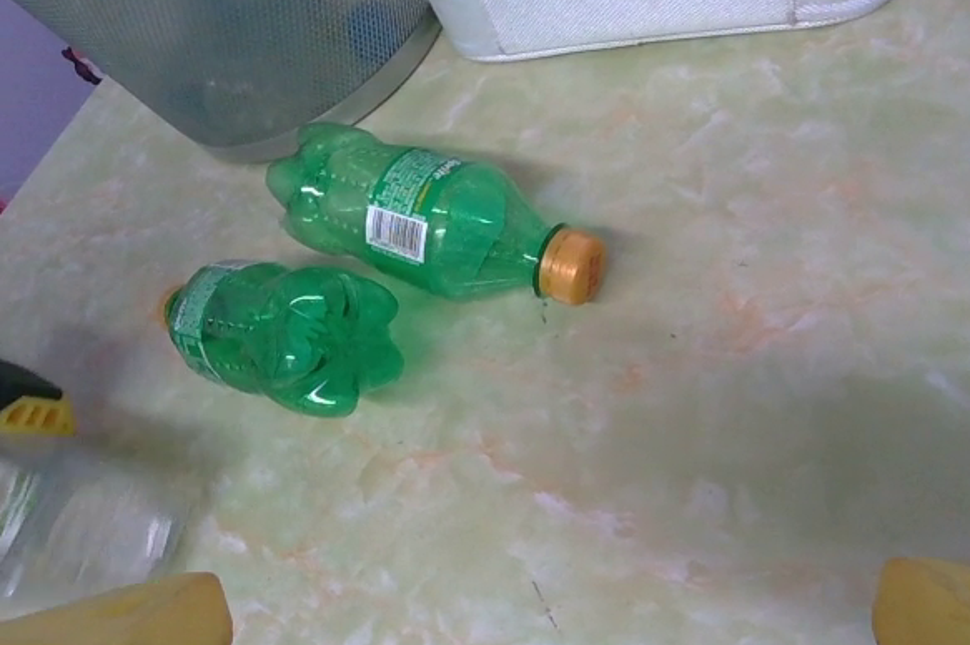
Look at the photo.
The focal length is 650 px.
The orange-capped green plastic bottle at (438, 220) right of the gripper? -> No.
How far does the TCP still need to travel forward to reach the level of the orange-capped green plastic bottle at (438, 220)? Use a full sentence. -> The axial distance from the jaws to the orange-capped green plastic bottle at (438, 220) is 18.8 cm.
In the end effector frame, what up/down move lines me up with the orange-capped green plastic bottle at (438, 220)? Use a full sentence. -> The up/down offset of the orange-capped green plastic bottle at (438, 220) from the tool axis, in the gripper's frame, is 0.9 cm up.
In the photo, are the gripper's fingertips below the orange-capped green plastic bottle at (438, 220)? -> Yes.
